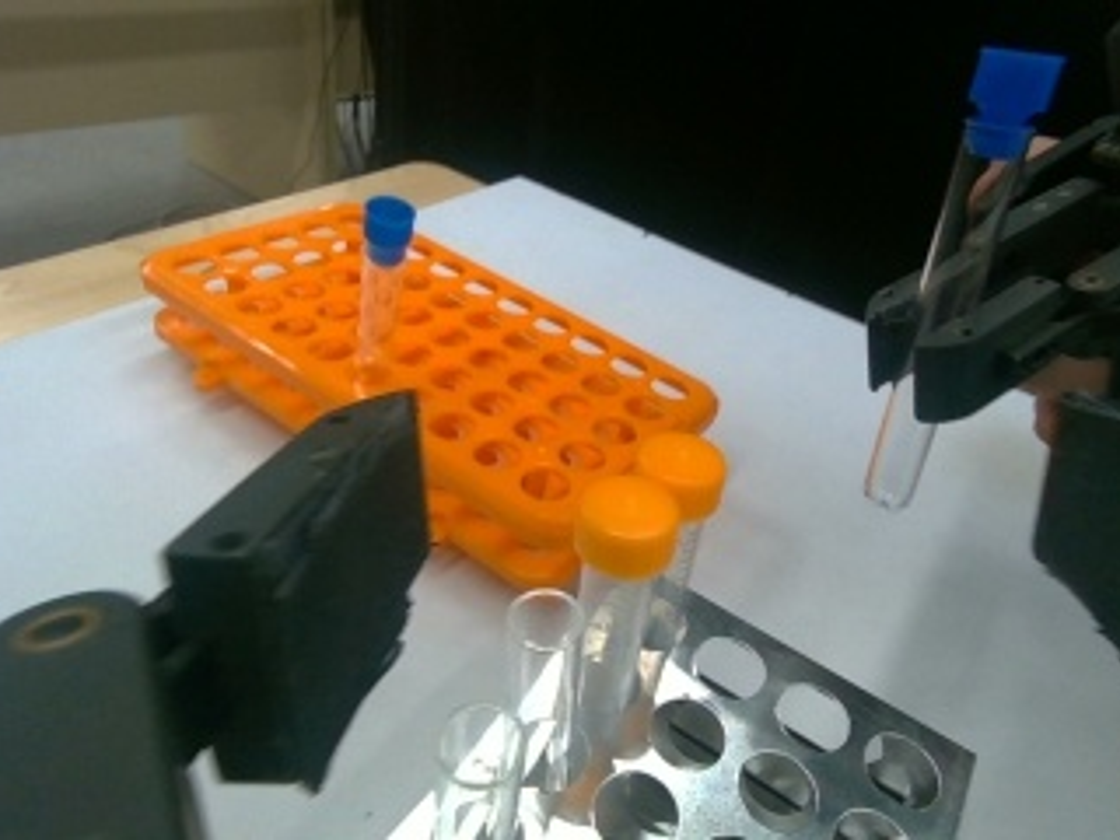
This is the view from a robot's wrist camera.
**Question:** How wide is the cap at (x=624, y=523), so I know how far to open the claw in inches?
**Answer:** about 0.8 inches

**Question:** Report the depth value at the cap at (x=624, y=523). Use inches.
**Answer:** about 5.9 inches

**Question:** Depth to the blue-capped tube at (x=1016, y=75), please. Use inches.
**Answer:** about 6.0 inches

